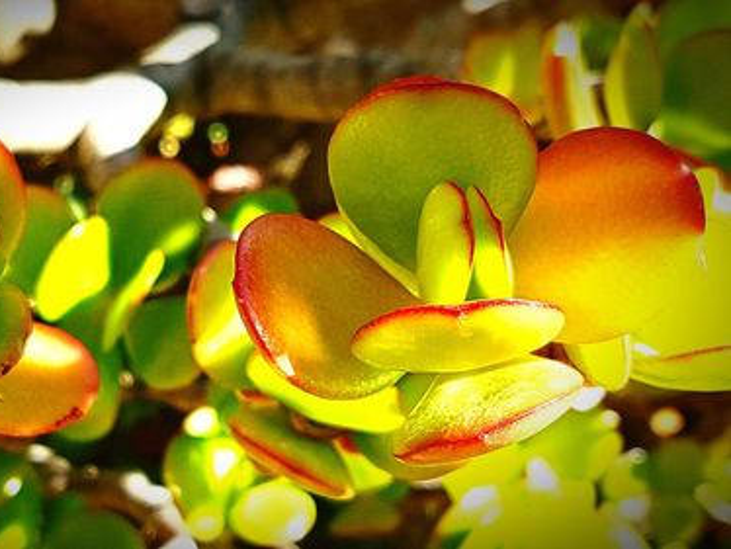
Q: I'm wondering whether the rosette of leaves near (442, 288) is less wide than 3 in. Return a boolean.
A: False
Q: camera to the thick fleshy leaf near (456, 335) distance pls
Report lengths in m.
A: Roughly 0.297 m
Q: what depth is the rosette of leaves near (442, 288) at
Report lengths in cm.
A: Roughly 30.6 cm
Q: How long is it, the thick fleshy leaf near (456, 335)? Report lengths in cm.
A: Roughly 3.5 cm
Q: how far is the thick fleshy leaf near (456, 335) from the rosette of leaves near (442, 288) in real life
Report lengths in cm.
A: Roughly 1.2 cm
